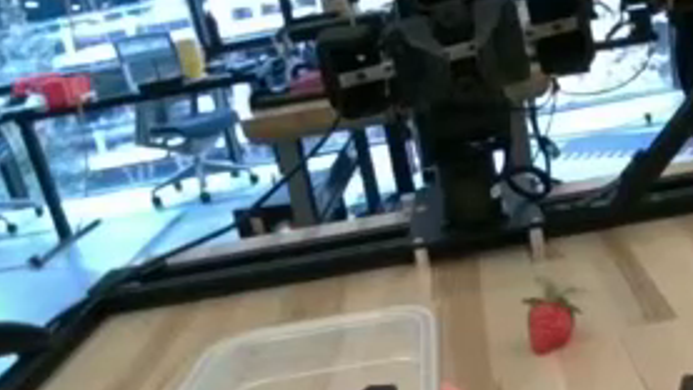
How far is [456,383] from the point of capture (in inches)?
19.99

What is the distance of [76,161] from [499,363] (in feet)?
12.755

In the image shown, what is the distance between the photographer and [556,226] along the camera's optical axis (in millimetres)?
735

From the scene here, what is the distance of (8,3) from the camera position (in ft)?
13.937

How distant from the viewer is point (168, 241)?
3.534 meters

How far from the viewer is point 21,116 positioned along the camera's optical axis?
12.609ft

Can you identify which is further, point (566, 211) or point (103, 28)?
point (103, 28)

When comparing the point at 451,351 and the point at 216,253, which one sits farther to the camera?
the point at 216,253

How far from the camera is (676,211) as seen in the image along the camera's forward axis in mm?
721

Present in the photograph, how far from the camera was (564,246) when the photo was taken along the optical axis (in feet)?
2.320

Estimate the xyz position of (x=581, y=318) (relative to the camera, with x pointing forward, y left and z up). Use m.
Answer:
(0.556, -0.168, -0.088)

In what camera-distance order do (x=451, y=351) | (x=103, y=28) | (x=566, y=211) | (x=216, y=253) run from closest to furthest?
(x=451, y=351) → (x=566, y=211) → (x=216, y=253) → (x=103, y=28)

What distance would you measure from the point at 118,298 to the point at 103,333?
6.0 cm

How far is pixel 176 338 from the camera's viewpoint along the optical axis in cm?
70.0

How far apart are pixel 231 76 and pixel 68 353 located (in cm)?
290.4

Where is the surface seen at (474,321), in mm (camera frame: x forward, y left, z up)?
(594, -96, -94)

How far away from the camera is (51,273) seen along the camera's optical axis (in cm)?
369.7

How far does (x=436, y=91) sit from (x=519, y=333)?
0.177 m

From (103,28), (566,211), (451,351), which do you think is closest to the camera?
(451,351)

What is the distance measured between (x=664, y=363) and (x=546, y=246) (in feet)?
0.837

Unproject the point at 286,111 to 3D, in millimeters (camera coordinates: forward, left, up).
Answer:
(1950, 131, 190)

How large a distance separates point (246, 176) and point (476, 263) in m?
3.323
